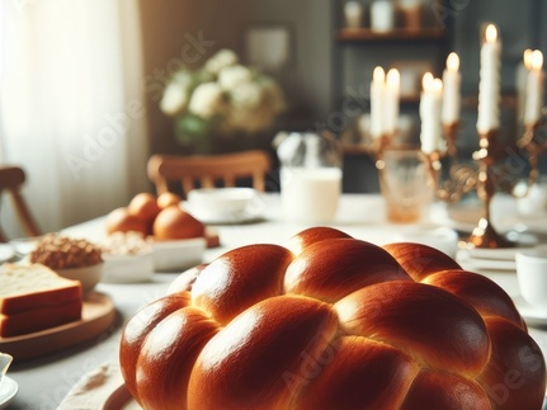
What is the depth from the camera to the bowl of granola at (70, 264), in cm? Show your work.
Opposite edges: (38, 238), (101, 277)
Physical size across the view ≈ 10.3 cm
Size in pixels = √((101 - 38)² + (277 - 238)²) = 74 px
Focal length ≈ 810 px
Distance from the camera = focal length · physical size / size in pixels = 810 · 10.3 / 74 = 112.7 cm
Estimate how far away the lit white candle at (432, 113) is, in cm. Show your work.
Opposite edges: (429, 72), (427, 154)
Physical size across the view ≈ 16.9 cm
Size in pixels = √((429 - 427)² + (154 - 72)²) = 82 px
Distance from the camera = focal length · physical size / size in pixels = 810 · 16.9 / 82 = 166.9 cm
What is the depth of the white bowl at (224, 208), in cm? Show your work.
Opposite edges: (184, 206), (264, 203)
Physical size across the view ≈ 18.4 cm
Size in pixels = √((264 - 184)² + (206 - 203)²) = 80 px
Distance from the camera = focal length · physical size / size in pixels = 810 · 18.4 / 80 = 186.3 cm
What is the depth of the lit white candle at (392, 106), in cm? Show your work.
Opposite edges: (394, 68), (389, 136)
Physical size across the view ≈ 15.5 cm
Size in pixels = √((394 - 389)² + (136 - 68)²) = 68 px
Distance from the camera = focal length · physical size / size in pixels = 810 · 15.5 / 68 = 184.6 cm
